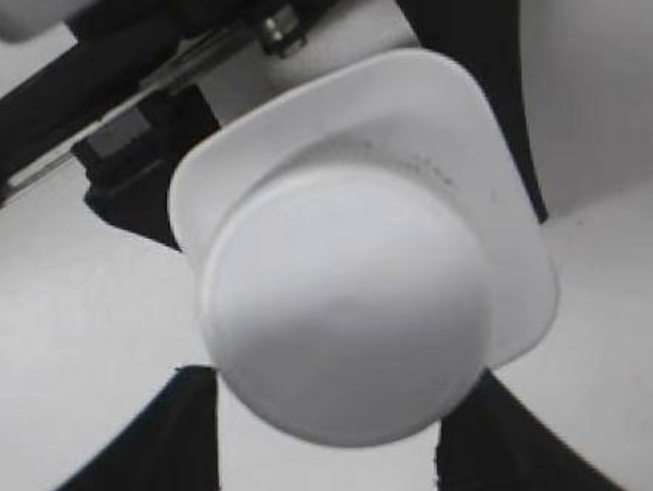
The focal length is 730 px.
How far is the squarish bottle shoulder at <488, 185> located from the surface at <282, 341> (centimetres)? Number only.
4.3
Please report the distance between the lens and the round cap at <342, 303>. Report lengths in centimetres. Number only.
9.5
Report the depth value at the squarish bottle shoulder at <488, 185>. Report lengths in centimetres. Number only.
11.6
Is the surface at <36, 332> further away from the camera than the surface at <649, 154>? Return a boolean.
true
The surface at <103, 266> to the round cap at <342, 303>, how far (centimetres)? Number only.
15.5
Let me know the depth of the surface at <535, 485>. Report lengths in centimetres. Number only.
8.1
